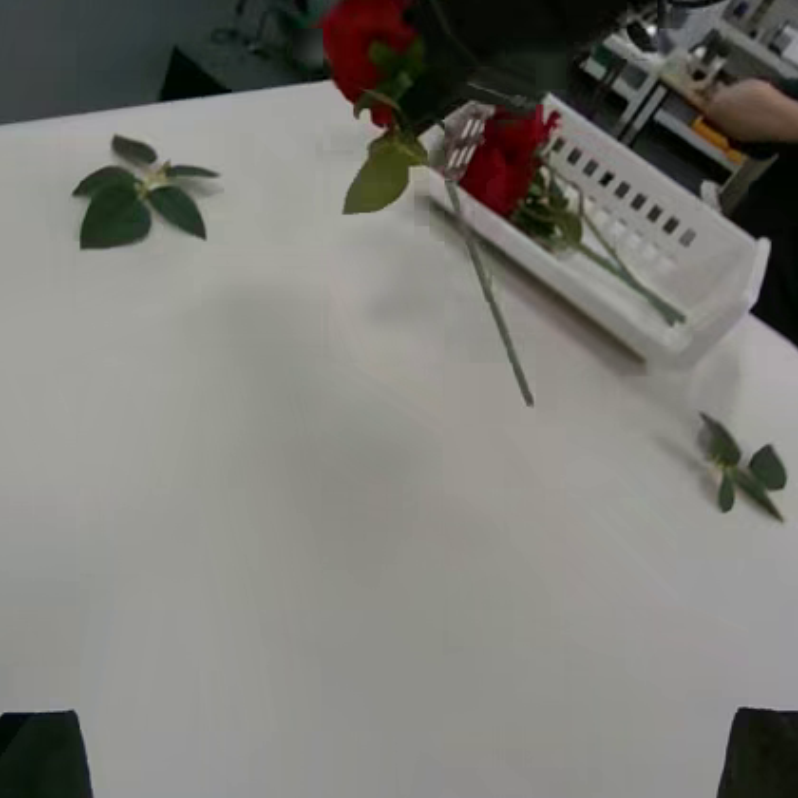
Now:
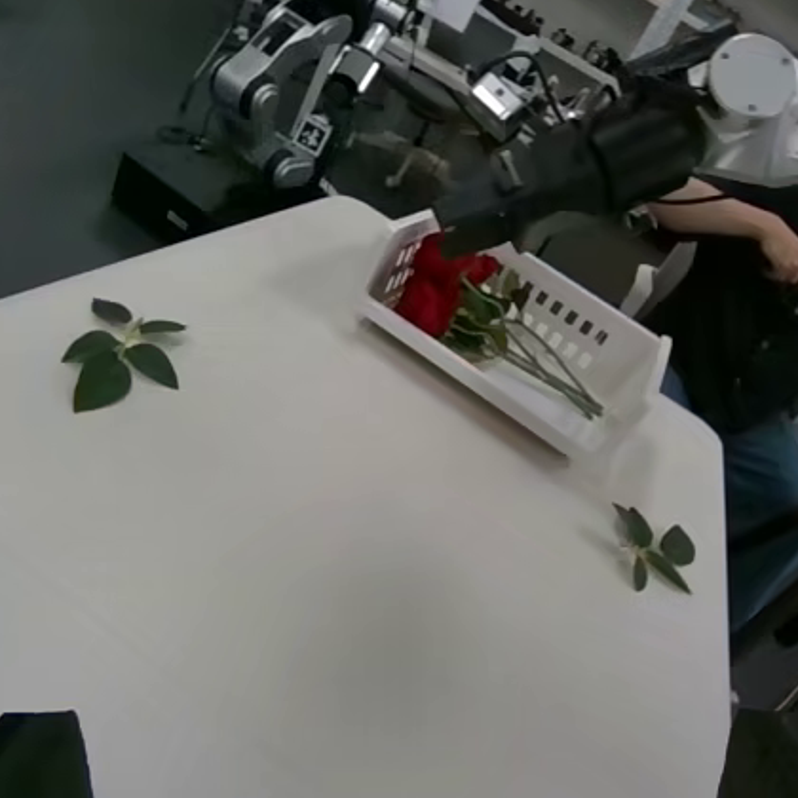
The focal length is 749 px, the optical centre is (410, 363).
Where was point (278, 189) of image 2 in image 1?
hidden
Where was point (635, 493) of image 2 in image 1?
[720, 407]
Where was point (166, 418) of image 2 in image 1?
[188, 268]
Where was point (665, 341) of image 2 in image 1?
[764, 244]
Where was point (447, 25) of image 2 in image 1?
out of view
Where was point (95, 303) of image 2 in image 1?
[117, 140]
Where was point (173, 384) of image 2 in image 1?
[200, 234]
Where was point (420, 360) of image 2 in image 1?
[483, 244]
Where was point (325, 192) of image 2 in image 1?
hidden
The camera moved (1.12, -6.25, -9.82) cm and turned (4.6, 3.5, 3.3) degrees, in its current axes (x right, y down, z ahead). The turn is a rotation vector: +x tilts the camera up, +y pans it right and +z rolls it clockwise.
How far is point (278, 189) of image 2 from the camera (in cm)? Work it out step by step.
Same point in image 1: hidden, so can't triangulate
Depth ≈ 251.0 cm
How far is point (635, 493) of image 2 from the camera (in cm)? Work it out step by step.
Same point in image 1: (720, 407)
Lens distortion: small
Corrected for the turn = (720, 407) rotated by (-4.6, -3.5, -3.3) degrees = (673, 450)
Parallax in y = 450 − 493 = -43 px
Pixels from centre = 450 − 363 = 87 px
Depth = (focal length × move down − pixels from centre × move ahead) ÷ parallax = (749 × (-6.25) − 87 × (-9.82)) ÷ (-43) = (-4681.25 − (-854.34)) ÷ (-43) = -3826.91 ÷ (-43) = 89.0 cm
